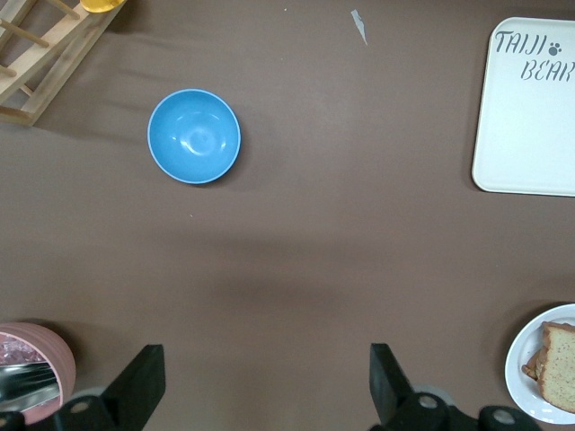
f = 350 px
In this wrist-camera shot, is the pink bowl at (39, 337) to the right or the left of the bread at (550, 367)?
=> Left
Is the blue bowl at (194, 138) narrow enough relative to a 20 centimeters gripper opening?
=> Yep
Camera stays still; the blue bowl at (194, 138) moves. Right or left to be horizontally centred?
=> Right
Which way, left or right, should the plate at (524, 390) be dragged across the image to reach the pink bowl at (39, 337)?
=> Left
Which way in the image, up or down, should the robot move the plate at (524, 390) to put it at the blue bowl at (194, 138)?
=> Up
